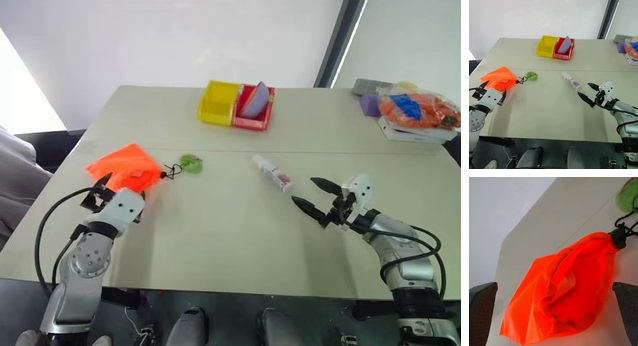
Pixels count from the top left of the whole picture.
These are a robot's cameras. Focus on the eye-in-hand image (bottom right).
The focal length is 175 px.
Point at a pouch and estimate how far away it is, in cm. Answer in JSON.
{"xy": [566, 288], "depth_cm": 16.6}
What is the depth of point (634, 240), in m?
0.188
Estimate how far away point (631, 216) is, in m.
0.212
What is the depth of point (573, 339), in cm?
17.5
